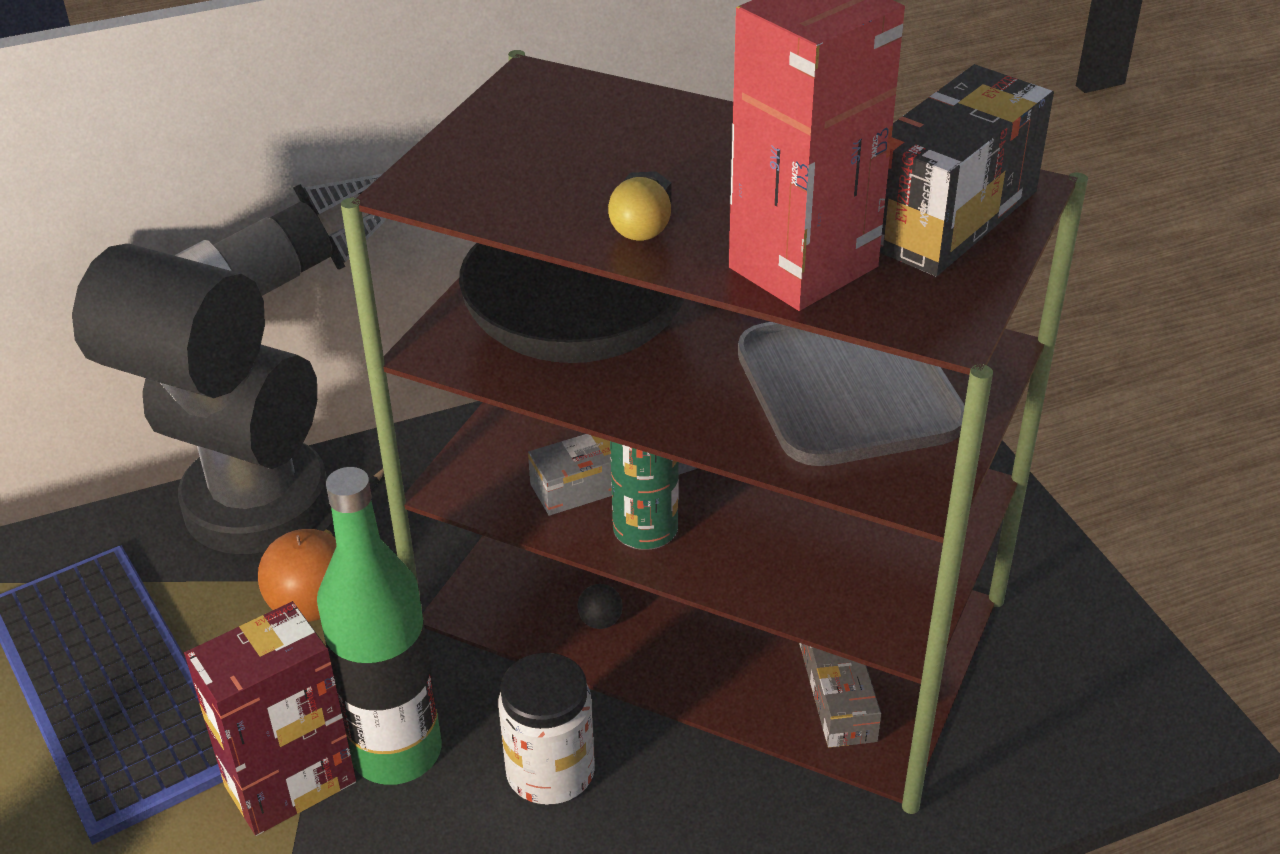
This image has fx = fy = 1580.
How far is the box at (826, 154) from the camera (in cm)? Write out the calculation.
Actual size ≈ 9.9 cm
Edges: (732, 152), (889, 156)
Size in the image = √((889 - 732)² + (156 - 152)²) = 157 px
Distance = focal length × actual size / size in the image = 1580 × 9.9 / 157 = 99.6 cm
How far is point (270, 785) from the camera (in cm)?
122.9
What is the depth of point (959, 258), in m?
1.067
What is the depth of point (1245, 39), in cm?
356.7
